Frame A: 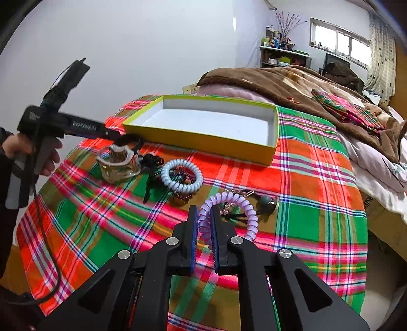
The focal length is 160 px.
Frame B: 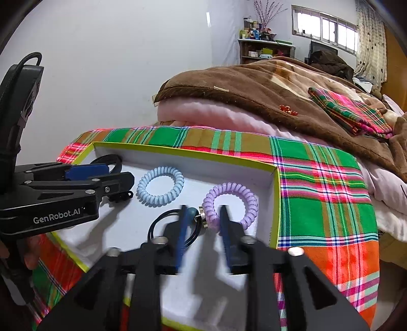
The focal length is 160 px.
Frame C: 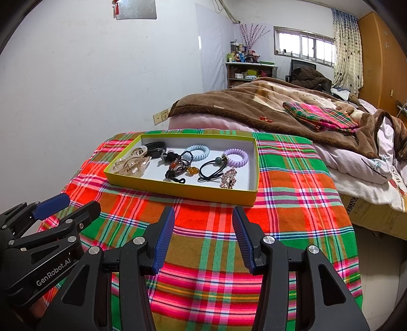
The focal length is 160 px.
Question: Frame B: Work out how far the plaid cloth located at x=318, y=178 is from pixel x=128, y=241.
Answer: 230 millimetres

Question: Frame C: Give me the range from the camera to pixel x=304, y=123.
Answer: 536 millimetres

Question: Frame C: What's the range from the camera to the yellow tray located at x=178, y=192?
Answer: 235 millimetres

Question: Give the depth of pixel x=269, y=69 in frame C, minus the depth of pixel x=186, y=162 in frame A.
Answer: 1559 millimetres

